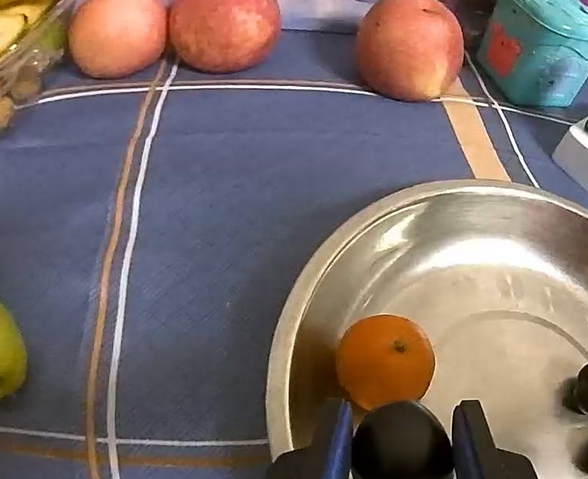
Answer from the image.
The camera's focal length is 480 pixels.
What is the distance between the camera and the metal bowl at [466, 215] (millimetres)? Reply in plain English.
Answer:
It's 228 mm away.
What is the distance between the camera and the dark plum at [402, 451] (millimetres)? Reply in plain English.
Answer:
It's 102 mm away.
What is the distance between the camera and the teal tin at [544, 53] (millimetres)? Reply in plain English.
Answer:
It's 291 mm away.
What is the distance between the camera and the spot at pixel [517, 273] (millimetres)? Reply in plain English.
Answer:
It's 231 mm away.
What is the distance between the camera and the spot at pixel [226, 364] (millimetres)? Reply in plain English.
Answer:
It's 195 mm away.
